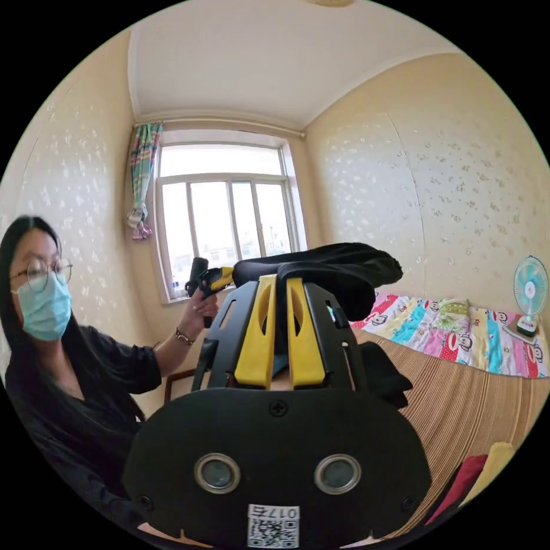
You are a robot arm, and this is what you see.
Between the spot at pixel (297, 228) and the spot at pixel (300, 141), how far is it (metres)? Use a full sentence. Measured in 3D, the distance from the spot at pixel (300, 141) to the spot at pixel (297, 228) is 1.42 m.
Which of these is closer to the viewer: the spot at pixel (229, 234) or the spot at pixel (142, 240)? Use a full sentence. Of the spot at pixel (229, 234) and the spot at pixel (142, 240), the one in front from the camera's view is the spot at pixel (142, 240).
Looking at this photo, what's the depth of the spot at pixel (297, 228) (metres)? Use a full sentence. The picture puts the spot at pixel (297, 228) at a depth of 2.28 m.
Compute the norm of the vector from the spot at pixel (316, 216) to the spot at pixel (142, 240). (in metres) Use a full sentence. The distance from the spot at pixel (316, 216) to the spot at pixel (142, 240) is 2.17 m.
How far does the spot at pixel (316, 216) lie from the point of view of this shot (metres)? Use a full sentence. Seen from the camera, the spot at pixel (316, 216) lies at a depth of 2.23 m.
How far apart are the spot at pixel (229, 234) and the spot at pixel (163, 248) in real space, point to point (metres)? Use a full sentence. The distance of the spot at pixel (229, 234) from the spot at pixel (163, 248) is about 0.78 m.
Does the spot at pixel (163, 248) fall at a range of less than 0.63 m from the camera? No.
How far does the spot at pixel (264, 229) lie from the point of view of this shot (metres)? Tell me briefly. The spot at pixel (264, 229) sits 2.12 m from the camera.
